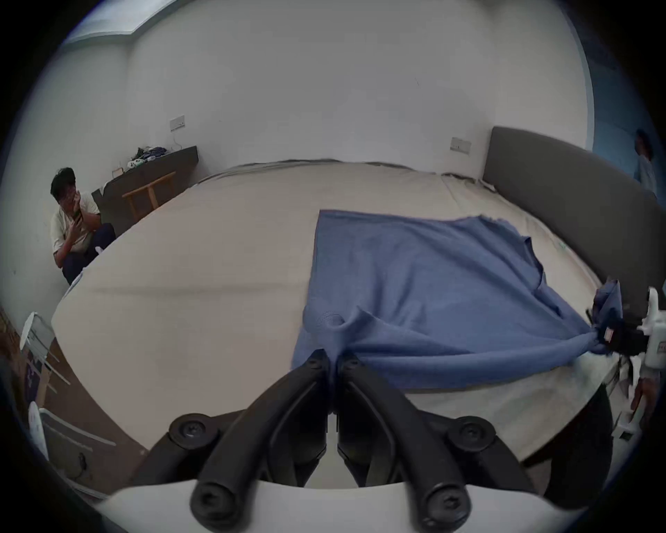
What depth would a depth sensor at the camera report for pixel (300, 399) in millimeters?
67 mm
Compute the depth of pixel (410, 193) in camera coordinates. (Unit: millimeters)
702 mm
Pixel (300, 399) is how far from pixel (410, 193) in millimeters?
787 mm
